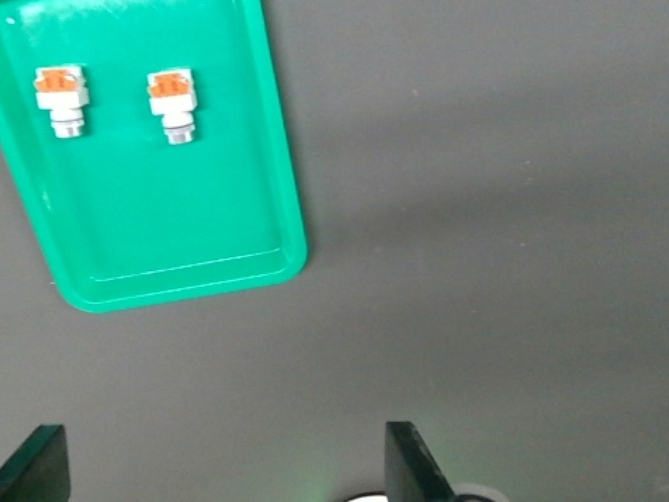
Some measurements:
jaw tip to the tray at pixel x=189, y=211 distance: 16.2 inches
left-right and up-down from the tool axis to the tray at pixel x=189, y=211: left: 2.6 inches, up: 2.8 inches
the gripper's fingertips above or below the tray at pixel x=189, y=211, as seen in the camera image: below
